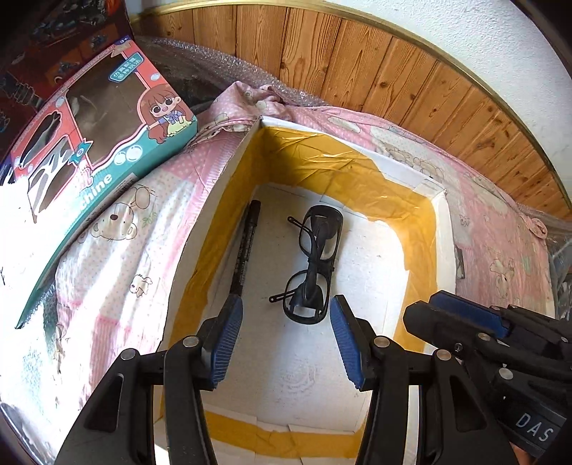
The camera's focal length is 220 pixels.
For the spot at pixel [455, 161] versus the spot at pixel [330, 223], the deeper object is the spot at pixel [455, 161].
Of the spot at pixel [210, 317] and the spot at pixel [348, 207], the one nearer the lens is the spot at pixel [210, 317].
The spot at pixel [447, 103] lies at roughly 29 cm from the camera.
The camera's distance to the spot at pixel [464, 280] comes out to 29 cm.
In this image, the depth of the spot at pixel [324, 263] is roughly 26 cm.
